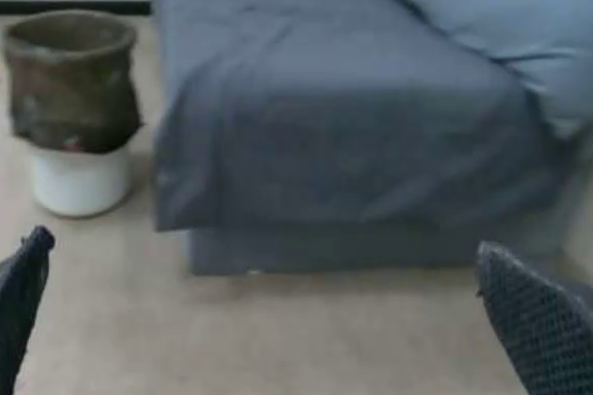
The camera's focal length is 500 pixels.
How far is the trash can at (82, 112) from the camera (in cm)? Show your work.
Actual span ≈ 23.3 cm
Edge pixels: (11, 116), (138, 110)
Span in the image = √((138 - 11)² + (116 - 110)²) = 127 px
Distance = focal length · actual span / span in the image = 500 · 23.3 / 127 = 91.7 cm
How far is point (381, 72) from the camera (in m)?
0.781
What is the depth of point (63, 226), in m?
0.978
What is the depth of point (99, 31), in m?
1.045
